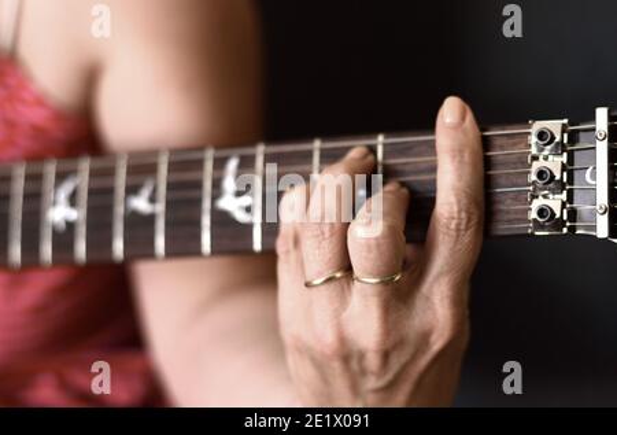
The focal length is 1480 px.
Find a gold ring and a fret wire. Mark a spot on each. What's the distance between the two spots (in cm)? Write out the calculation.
Gold ring: pixel (379, 279), depth ≈ 57.4 cm
Fret wire: pixel (82, 210), depth ≈ 68.6 cm
Offset in the image plane ≈ 13.5 cm
Depth offset = 68.6 − 57.4 = 11.2 cm
Distance = √(offset in the image plane² + depth offset²) = √(13.5² + 11.2²) = 17.5 cm
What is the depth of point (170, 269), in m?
0.742
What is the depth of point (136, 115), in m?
0.724
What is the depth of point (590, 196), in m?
0.544
